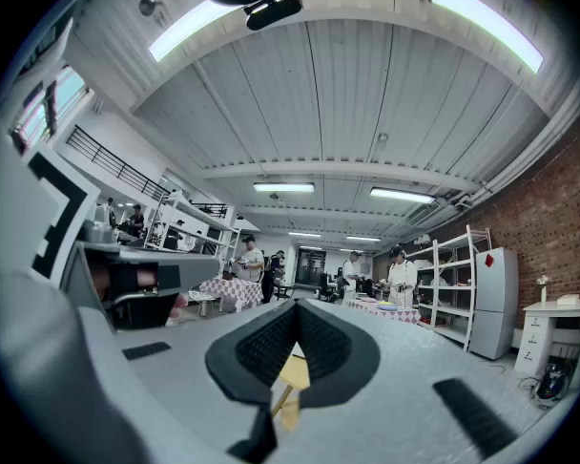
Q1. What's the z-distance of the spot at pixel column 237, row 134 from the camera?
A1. 203 cm

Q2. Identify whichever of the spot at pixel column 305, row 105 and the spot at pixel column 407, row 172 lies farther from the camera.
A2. the spot at pixel column 407, row 172

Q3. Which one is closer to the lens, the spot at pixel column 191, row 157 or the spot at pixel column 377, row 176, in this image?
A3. the spot at pixel column 377, row 176

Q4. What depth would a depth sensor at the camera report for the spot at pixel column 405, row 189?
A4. 250 cm

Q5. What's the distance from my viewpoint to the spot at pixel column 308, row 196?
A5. 369 cm

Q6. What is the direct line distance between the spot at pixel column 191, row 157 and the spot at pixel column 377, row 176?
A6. 380 cm

